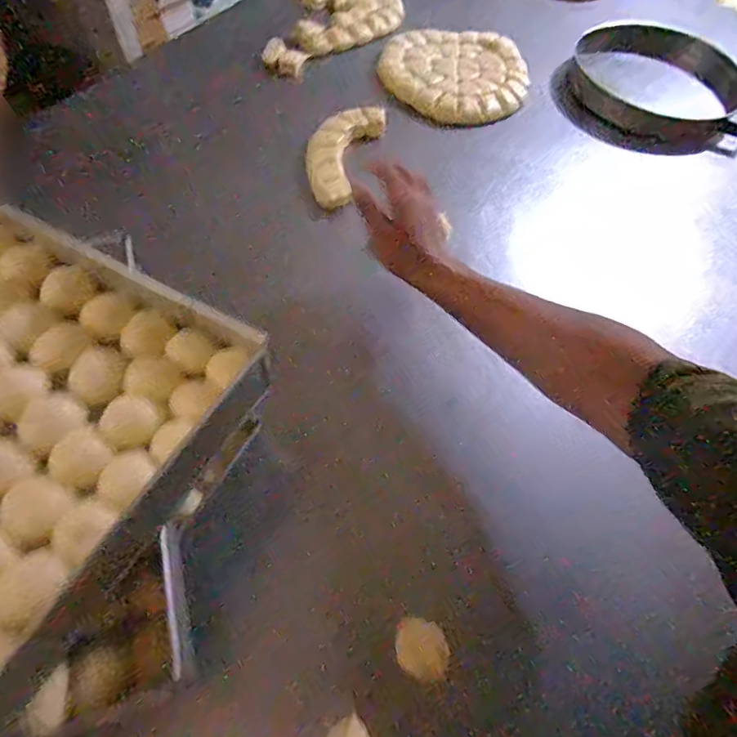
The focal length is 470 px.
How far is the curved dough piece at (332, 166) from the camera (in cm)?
73.1
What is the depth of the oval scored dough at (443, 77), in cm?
86.4
